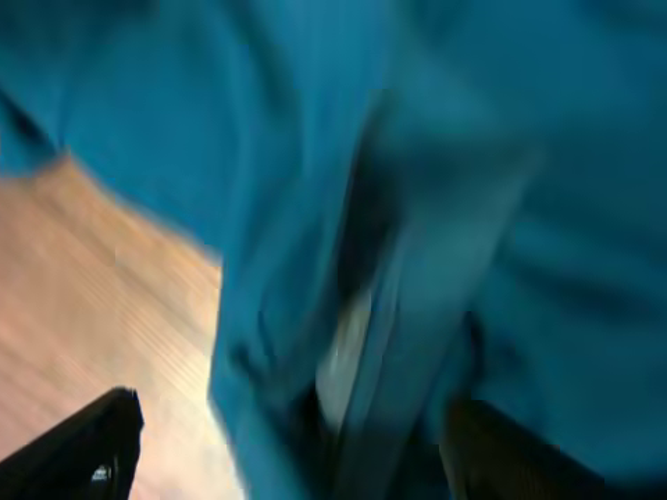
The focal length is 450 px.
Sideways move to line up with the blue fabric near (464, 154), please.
Right by 6.5 cm.

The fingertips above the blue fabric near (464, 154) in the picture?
No.

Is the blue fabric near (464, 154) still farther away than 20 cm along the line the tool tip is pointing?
No.

